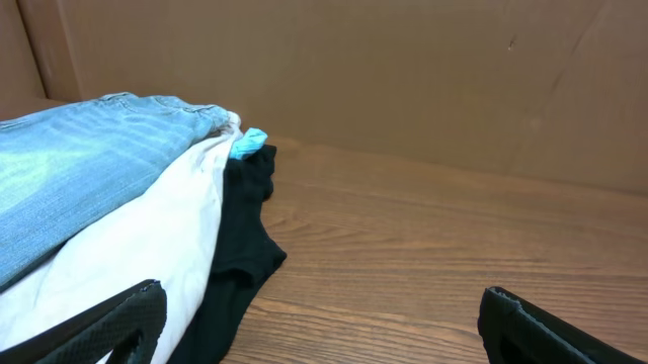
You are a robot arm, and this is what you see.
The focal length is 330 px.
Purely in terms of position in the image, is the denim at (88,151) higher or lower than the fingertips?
Higher.
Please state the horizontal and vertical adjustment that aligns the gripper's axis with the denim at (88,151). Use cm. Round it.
Left: 25 cm, then down: 5 cm.
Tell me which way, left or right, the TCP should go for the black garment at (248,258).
Left.
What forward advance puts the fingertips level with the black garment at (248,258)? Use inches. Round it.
7 in.
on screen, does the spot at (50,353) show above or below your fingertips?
Below.
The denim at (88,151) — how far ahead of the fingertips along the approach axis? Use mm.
250 mm.
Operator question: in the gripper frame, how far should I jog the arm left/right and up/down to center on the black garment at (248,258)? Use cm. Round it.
Left: 7 cm, then down: 13 cm.
